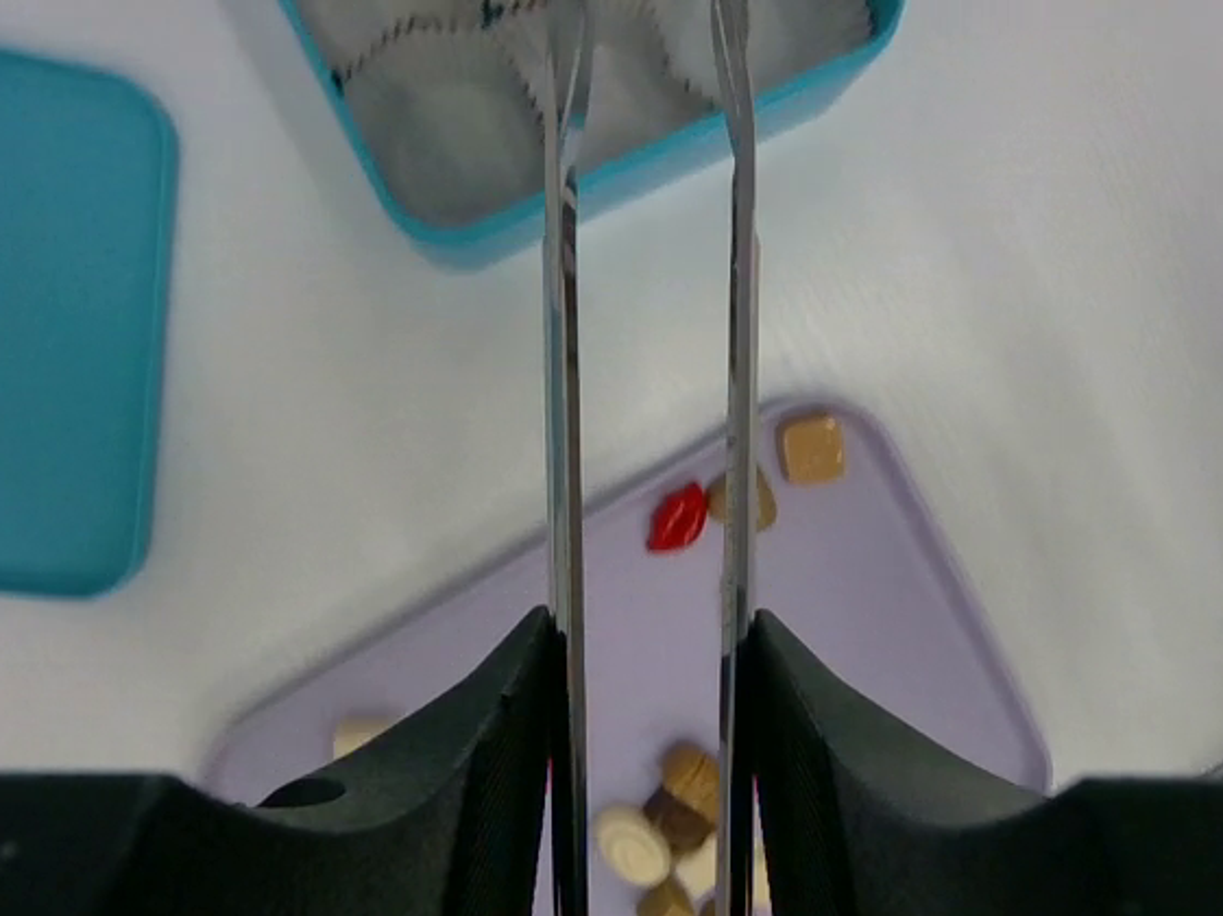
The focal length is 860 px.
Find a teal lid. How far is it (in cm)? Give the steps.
Location: (57, 330)
Edges: (74, 64), (74, 596)
Size in pixels = 596 - 64 = 532 px
Actual size ~ 18.7 cm
Distance = focal length * actual size / size in pixels = 860 * 18.7 / 532 = 30.2 cm
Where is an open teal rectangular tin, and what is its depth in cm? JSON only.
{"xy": [624, 186], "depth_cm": 29.5}
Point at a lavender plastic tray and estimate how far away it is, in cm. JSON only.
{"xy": [929, 633], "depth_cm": 36.3}
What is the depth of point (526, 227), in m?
0.285
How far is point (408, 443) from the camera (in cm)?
32.5
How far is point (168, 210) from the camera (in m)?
0.300
